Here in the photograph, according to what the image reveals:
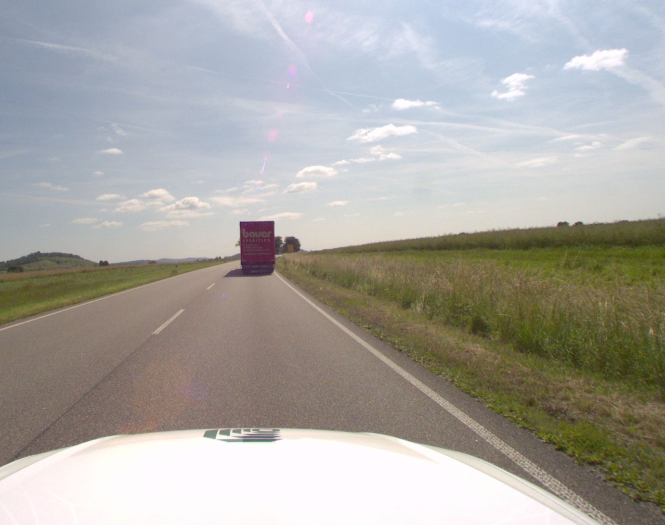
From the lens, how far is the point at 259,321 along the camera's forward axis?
10.6 m

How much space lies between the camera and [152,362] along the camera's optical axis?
641 cm

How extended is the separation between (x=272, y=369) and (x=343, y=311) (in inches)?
258

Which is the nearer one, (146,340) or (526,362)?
(526,362)

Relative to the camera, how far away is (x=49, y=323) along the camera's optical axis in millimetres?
10381

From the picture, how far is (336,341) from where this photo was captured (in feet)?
27.5

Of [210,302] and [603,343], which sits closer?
[603,343]

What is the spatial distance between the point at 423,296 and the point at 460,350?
566cm

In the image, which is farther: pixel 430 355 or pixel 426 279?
pixel 426 279

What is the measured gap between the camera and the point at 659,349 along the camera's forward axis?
5990mm

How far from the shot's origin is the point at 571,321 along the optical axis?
24.9 feet

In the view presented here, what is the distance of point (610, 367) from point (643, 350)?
0.48m

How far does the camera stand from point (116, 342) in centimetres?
785

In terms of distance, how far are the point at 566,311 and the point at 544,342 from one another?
65.7 inches

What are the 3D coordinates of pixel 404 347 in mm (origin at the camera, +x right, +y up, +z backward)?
(1085, -1346, -7997)

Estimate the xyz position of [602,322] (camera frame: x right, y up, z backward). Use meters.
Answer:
(3.16, -0.71, -6.51)

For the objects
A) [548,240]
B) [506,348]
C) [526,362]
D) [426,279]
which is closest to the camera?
[526,362]

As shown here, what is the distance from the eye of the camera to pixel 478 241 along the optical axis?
103 ft

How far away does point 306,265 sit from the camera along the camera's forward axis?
38106 millimetres

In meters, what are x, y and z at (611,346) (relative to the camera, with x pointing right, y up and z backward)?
(3.29, -1.00, -6.59)

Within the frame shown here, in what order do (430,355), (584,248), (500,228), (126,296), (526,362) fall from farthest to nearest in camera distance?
1. (500,228)
2. (584,248)
3. (126,296)
4. (430,355)
5. (526,362)

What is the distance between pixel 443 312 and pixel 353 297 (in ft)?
16.2

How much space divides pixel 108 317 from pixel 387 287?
9497 millimetres
